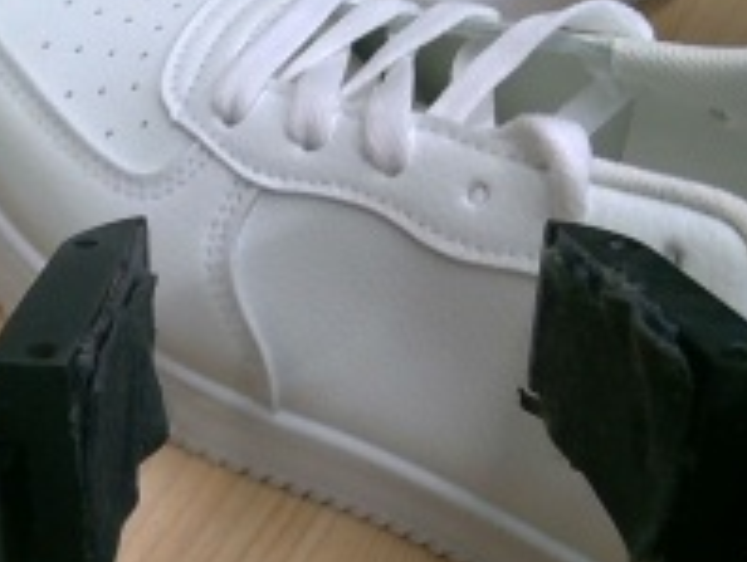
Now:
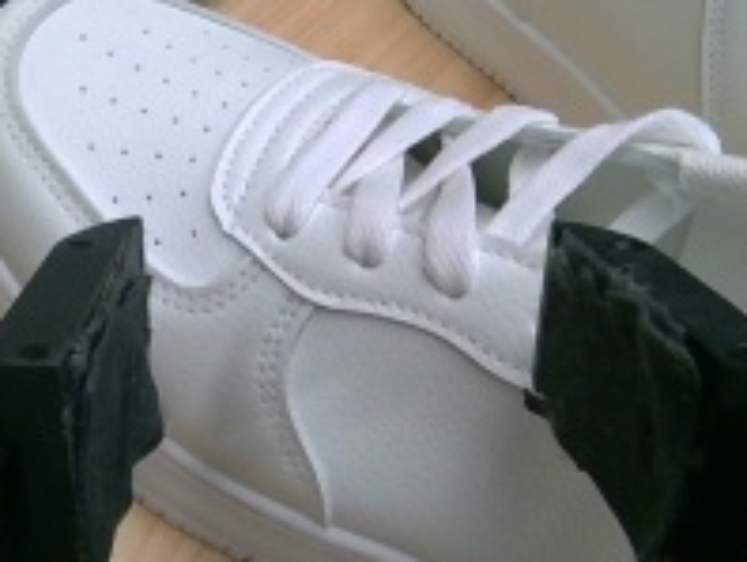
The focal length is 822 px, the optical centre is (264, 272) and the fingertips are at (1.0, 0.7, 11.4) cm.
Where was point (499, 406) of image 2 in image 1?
[438, 281]
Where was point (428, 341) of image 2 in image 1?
[368, 218]
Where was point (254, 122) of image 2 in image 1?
[204, 21]
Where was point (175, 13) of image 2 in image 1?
out of view
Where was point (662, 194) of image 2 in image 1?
[598, 82]
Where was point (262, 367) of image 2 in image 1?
[209, 250]
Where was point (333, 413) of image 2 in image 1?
[278, 292]
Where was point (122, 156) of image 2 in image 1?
[76, 53]
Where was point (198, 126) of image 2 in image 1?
[150, 25]
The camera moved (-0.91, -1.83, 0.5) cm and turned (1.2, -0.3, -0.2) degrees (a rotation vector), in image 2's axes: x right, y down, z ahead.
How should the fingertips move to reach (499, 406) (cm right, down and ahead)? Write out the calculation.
In image 1: (438, 281)
Lens distortion: small
With the camera's turn undone = (438, 281) rotated by (-1.2, 0.3, 0.2) degrees = (443, 299)
Shift in y = 299 − 406 = -107 px
Pixels from centre = 299 − 272 = 27 px
Depth = (focal length × move down − pixels from centre × move ahead) / shift = (822 × (-1.83) − 27 × 0.5) / (-107) = (-1504.26 − 13.5) / (-107) = -1517.76 / (-107) = 14.2 cm
Right of the camera = (x − centre x) × depth / focal length = (499 − 264) × 14.2 / 822 = 4.1 cm
Down from the camera = (y − centre y) × depth / focal length = (406 − 272) × 14.2 / 822 = 2.3 cm
From the fingertips = (right, down, depth) − fingertips = (4.1, 2.3, 14.2) − (1.0, 0.7, 11.4) = (3.1, 1.6, 2.8) cm
Between the fingers? no
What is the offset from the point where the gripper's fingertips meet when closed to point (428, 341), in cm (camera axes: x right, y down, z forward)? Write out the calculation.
In image 1: (368, 218)
Lens distortion: small
With the camera's turn undone = (368, 218) rotated by (-1.2, 0.3, 0.2) degrees = (372, 236)
Shift in y = 236 − 341 = -105 px
Pixels from centre = 236 − 272 = -36 px
Depth = (focal length × move down − pixels from centre × move ahead) / shift = (822 × (-1.83) − (-36) × 0.5) / (-105) = (-1504.26 − (-18)) / (-105) = -1486.26 / (-105) = 14.2 cm
Right of the camera = (x − centre x) × depth / focal length = (428 − 264) × 14.2 / 822 = 2.8 cm
Down from the camera = (y − centre y) × depth / focal length = (341 − 272) × 14.2 / 822 = 1.2 cm
From the fingertips = (right, down, depth) − fingertips = (2.8, 1.2, 14.2) − (1.0, 0.7, 11.4) = (1.8, 0.5, 2.8) cm
Between the fingers? no
